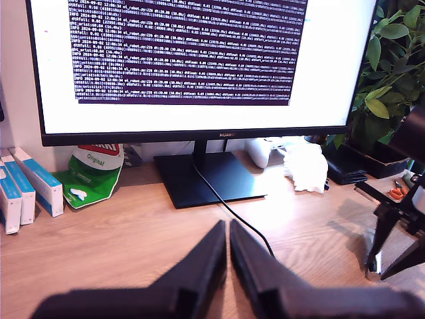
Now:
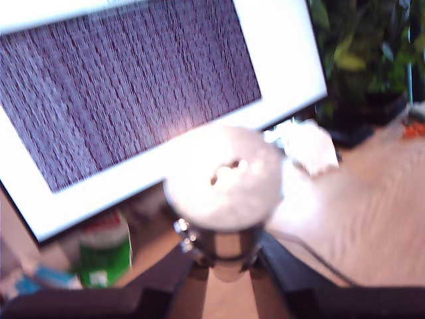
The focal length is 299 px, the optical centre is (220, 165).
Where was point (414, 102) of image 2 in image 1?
[411, 171]
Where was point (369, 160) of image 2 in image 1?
[350, 200]
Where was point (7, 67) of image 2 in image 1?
out of view
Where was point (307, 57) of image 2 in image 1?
[343, 88]
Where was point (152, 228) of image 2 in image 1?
[140, 173]
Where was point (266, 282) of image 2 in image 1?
on the gripper
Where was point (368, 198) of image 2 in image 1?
[334, 230]
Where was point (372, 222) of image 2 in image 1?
[328, 250]
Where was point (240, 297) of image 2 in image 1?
hidden
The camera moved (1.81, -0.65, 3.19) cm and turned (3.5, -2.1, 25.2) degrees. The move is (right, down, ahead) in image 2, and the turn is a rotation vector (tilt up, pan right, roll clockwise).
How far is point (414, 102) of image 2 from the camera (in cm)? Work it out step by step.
In image 1: (411, 171)
Lens distortion: small
With the camera's turn undone = (411, 171) rotated by (-3.5, 2.1, -25.2) degrees = (413, 103)
Parallax in x = 413 - 414 = -1 px, too small to triangulate
Estimated depth ≈ 71.2 cm
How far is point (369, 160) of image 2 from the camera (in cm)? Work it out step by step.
In image 1: (350, 200)
Lens distortion: small
With the camera's turn undone = (350, 200) rotated by (-3.5, 2.1, -25.2) degrees = (370, 156)
Parallax in y = 156 - 160 = -4 px, too small to triangulate
Estimated depth ≈ 54.4 cm
